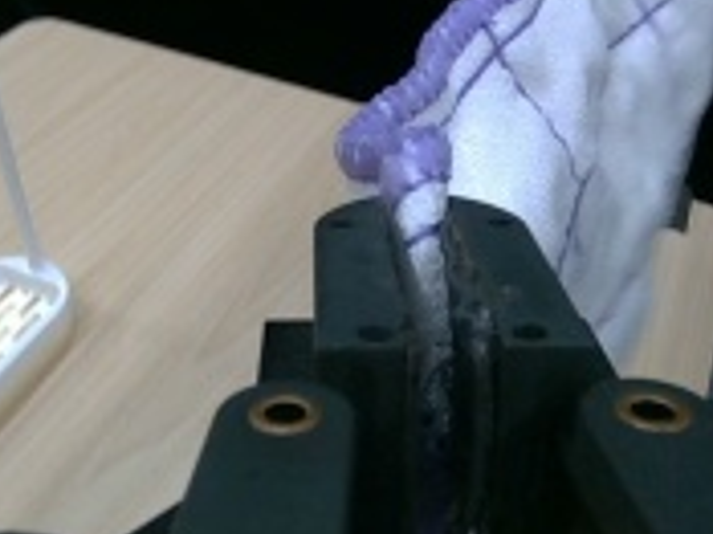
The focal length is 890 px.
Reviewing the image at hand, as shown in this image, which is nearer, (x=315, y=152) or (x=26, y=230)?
(x=26, y=230)

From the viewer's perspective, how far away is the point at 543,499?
0.078 meters

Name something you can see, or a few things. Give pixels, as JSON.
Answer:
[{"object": "cloth", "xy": [580, 108]}]

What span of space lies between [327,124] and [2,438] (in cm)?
32.8

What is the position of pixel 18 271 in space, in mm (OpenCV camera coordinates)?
(-190, 2, 493)

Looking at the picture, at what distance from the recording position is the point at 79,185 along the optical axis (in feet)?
1.940

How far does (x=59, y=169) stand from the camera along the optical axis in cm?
60.2

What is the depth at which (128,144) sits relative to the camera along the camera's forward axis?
627mm

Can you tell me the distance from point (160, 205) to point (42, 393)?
0.526 ft

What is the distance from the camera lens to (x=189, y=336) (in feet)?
1.630

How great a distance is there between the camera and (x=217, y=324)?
0.505 metres

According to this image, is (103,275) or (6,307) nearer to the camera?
(6,307)

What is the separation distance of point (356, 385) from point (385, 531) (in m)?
0.014

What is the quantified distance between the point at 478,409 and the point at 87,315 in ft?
1.487

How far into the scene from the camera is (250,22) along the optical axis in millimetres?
1370

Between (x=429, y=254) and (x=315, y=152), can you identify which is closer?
(x=429, y=254)

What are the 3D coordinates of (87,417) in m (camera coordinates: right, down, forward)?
(-0.137, 0.076, 0.454)

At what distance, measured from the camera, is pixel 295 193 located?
1.949 ft
